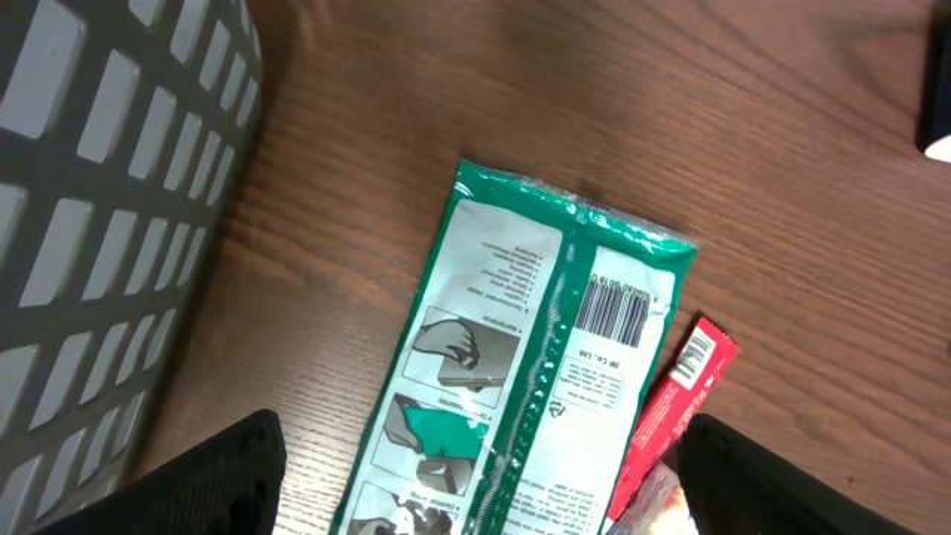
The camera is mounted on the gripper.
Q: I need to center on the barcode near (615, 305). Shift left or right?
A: Right.
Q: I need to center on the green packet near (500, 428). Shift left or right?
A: Right.
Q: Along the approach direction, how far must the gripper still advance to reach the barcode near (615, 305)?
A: 15.3 centimetres.
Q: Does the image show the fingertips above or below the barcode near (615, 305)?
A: Below.
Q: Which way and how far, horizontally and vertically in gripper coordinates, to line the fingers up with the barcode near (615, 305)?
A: Right 7.4 centimetres, down 6.0 centimetres.
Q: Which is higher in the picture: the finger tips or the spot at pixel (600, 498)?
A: The finger tips.
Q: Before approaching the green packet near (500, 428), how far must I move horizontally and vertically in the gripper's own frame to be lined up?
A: Right 1.1 centimetres, down 11.1 centimetres.
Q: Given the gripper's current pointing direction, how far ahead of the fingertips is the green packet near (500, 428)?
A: 11.6 centimetres.
